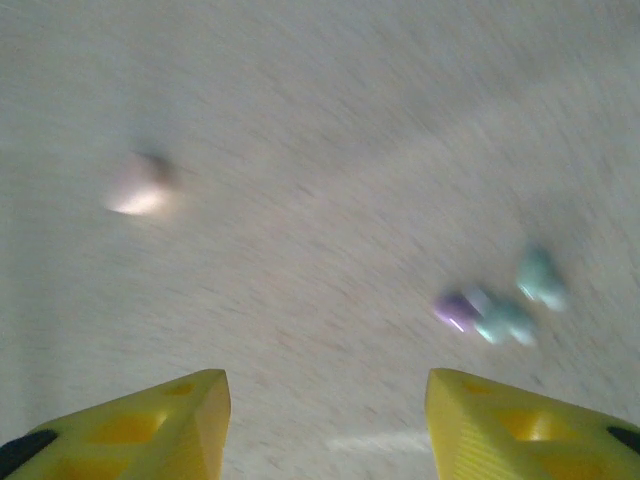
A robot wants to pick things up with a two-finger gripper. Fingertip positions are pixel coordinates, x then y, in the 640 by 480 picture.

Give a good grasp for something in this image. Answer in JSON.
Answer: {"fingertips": [[138, 145], [160, 225]]}

